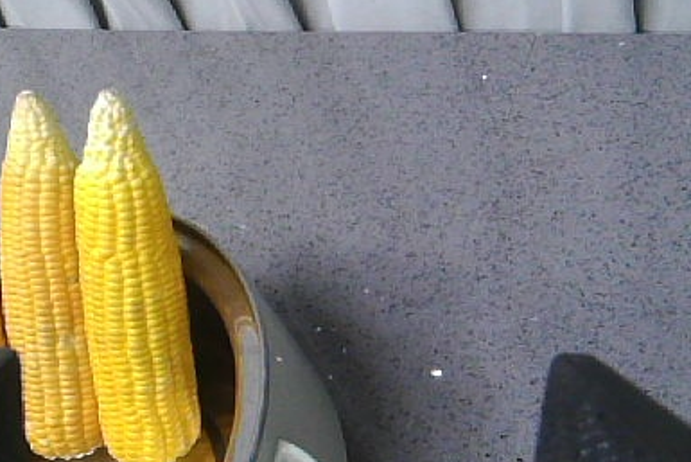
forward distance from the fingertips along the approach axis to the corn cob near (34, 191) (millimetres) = 271
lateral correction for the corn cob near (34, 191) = left
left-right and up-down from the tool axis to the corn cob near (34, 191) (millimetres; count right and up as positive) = [-111, -71]
